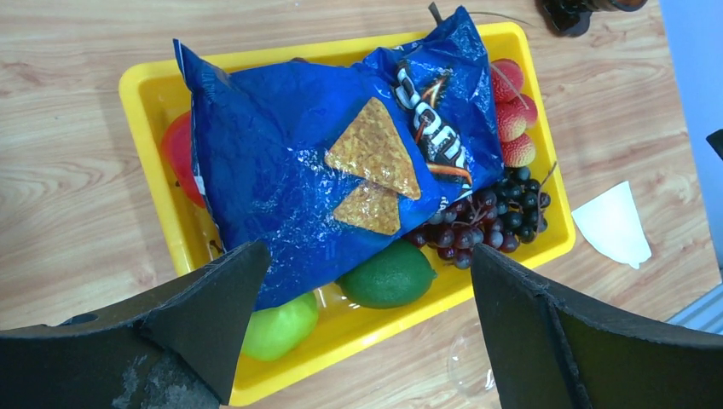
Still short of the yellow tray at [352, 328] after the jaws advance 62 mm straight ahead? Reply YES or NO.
NO
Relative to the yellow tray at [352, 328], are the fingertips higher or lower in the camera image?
higher
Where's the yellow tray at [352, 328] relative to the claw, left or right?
left
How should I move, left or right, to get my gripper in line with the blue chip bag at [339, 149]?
left
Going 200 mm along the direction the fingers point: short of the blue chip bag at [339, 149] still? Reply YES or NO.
NO
